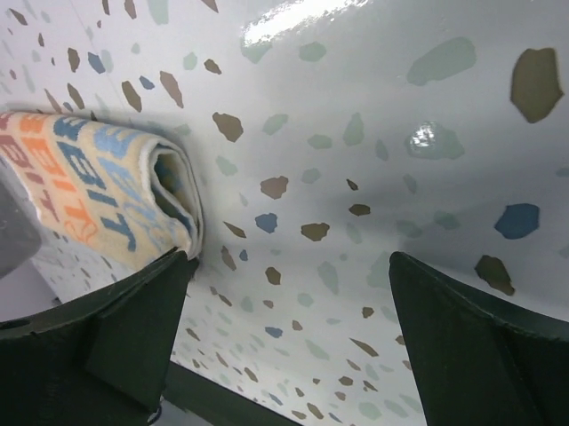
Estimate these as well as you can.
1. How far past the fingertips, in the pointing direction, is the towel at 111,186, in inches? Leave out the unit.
3.5
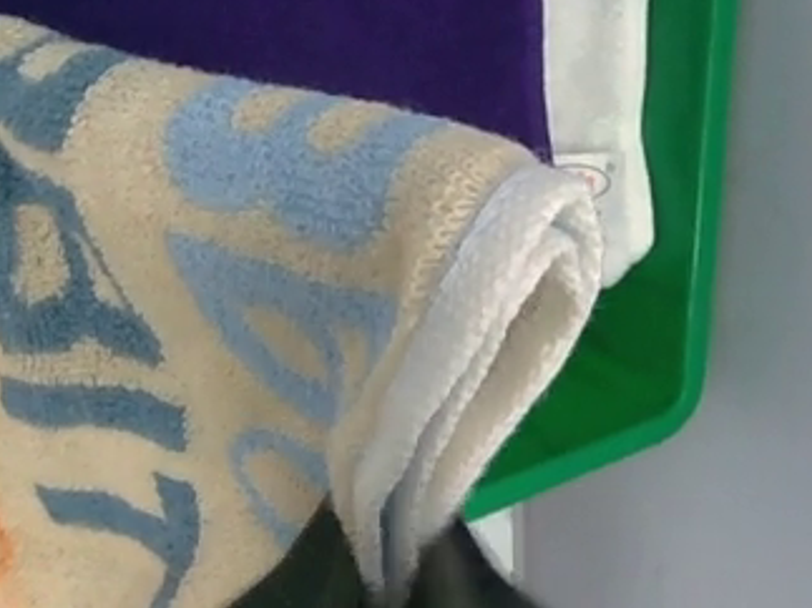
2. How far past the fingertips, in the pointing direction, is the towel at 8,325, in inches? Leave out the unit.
1.3
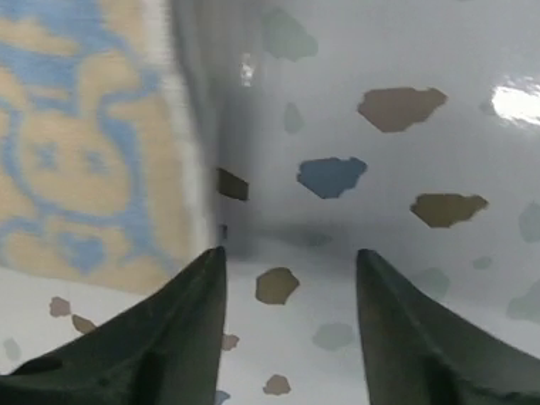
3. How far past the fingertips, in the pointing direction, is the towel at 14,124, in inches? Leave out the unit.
1.2
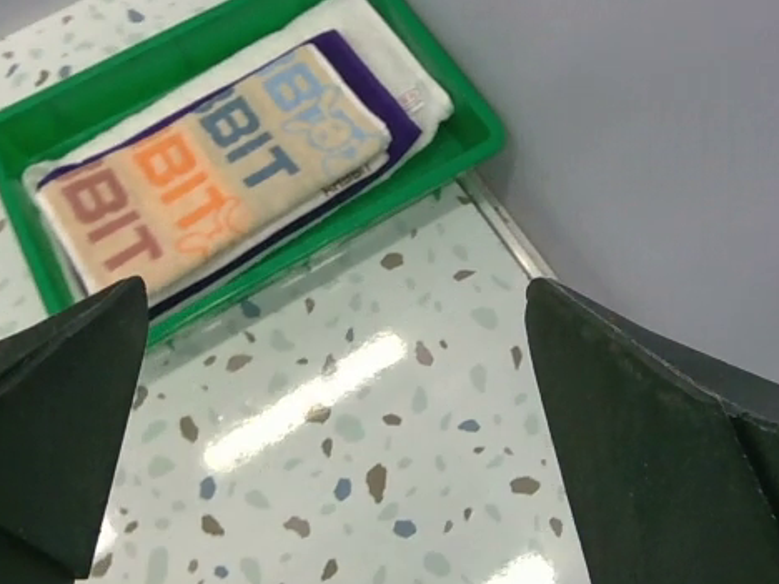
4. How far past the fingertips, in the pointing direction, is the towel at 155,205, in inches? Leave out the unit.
9.9
